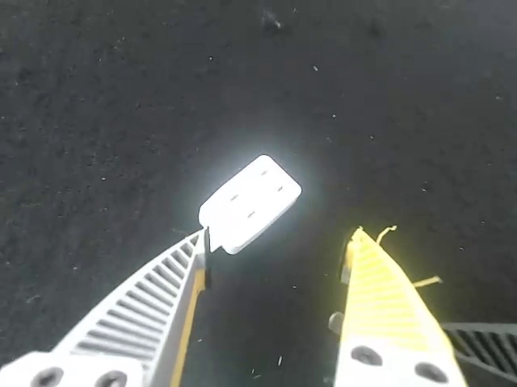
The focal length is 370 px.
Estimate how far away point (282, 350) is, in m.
0.175
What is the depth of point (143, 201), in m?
0.196
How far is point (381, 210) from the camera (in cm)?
21.9
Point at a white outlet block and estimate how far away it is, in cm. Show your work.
Position in the image: (250, 201)
Opposite edges: (224, 184), (265, 229)
Size in pixels = √((265 − 224)² + (229 − 184)²) = 61 px
Real size ≈ 3.1 cm
Depth = focal length × real size ÷ size in pixels = 370 × 3.1 ÷ 61 = 18.8 cm
